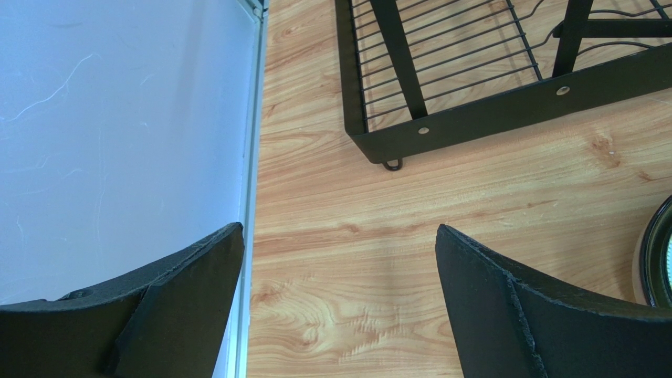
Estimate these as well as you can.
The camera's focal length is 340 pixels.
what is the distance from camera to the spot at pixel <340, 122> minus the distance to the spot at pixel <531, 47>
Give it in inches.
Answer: 3.0
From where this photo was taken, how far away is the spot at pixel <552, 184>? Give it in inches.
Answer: 10.4
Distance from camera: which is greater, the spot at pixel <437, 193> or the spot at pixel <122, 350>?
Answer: spot at pixel <437, 193>
